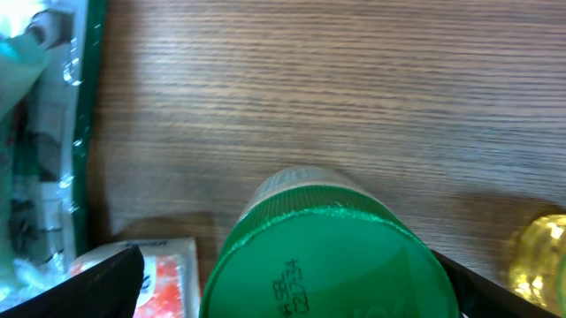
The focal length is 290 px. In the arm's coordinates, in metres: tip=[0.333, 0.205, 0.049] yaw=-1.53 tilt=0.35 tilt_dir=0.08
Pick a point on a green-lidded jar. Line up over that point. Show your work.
Green-lidded jar: at (323, 259)
Going straight down, the gripper lands at: (279, 263)
Offset right in the picture ≈ 0.011 m
Offset up in the picture ≈ 0.013 m
Picture right, in the arm's axes = (cos(yaw), sin(yaw)) = (cos(-1.53), sin(-1.53)) = (0.041, -0.999)
Picture up, in the arm's axes = (-sin(yaw), cos(yaw)) = (0.999, 0.041)
Move = offset right × picture right + offset up × picture up = 0.011 × (0.041, -0.999) + 0.013 × (0.999, 0.041) = (0.013, -0.010) m
Goal = tip + move = (0.333, 0.205) + (0.013, -0.010) = (0.346, 0.195) m
Length of the move = √(0.013² + (-0.010)²) = 0.016 m
Lined up to begin with (within 0.02 m)? 0.016 < 0.02, so yes
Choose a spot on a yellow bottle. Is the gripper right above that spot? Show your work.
Yellow bottle: at (537, 269)
Going straight down, the gripper lands at: (279, 263)
Offset right in the picture ≈ 0.124 m
Offset up in the picture ≈ -0.023 m
Picture right, in the arm's axes = (cos(yaw), sin(yaw)) = (cos(-1.53), sin(-1.53)) = (0.041, -0.999)
Picture up, in the arm's axes = (-sin(yaw), cos(yaw)) = (0.999, 0.041)
Move = offset right × picture right + offset up × picture up = 0.124 × (0.041, -0.999) + (-0.023) × (0.999, 0.041) = (-0.018, -0.125) m
Goal = tip + move = (0.333, 0.205) + (-0.018, -0.125) = (0.315, 0.080) m
Length of the move = √((-0.018)² + (-0.125)²) = 0.126 m
Lined up (within 0.02 m)? 0.126 ≥ 0.02, so no
